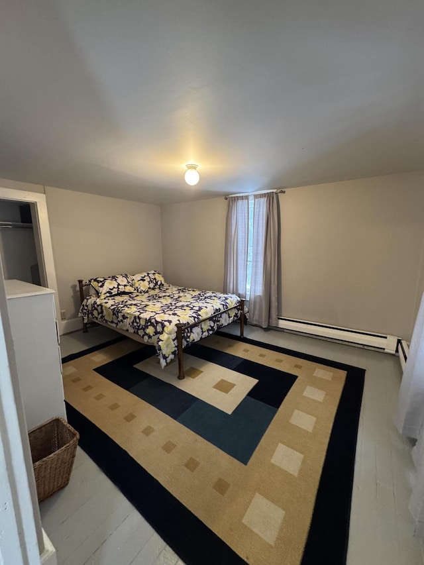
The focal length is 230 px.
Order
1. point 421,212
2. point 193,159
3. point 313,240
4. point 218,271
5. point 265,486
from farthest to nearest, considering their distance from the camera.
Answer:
point 218,271, point 313,240, point 421,212, point 193,159, point 265,486

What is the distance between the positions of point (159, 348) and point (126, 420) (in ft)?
2.14

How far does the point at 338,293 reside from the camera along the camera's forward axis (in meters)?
3.12

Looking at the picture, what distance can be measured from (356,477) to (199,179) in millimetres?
3028

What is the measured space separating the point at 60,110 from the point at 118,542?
2.32 meters

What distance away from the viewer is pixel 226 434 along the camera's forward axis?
1664 mm

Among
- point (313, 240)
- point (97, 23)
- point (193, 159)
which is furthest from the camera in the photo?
point (313, 240)

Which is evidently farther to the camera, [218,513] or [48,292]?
[48,292]

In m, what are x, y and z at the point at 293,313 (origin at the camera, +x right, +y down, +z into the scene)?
(1.27, 0.48, 3.52)

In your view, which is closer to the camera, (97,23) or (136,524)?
(97,23)

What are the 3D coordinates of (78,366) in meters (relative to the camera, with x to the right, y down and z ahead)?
(-1.51, 0.95, 2.56)

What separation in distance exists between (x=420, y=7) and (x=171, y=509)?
2.34 metres

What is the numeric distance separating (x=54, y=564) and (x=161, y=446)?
823 millimetres

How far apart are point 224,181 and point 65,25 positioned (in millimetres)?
2248

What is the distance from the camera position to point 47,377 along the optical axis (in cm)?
144

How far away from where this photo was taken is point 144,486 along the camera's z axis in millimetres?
1307

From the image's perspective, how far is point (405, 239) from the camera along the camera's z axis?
2.65 m

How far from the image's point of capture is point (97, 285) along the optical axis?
11.1ft

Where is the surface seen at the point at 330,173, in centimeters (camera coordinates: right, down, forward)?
(137, -126, 263)

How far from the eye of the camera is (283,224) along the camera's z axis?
344 cm

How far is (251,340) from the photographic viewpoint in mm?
3244

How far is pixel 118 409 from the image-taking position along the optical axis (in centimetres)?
190

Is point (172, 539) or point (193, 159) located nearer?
point (172, 539)
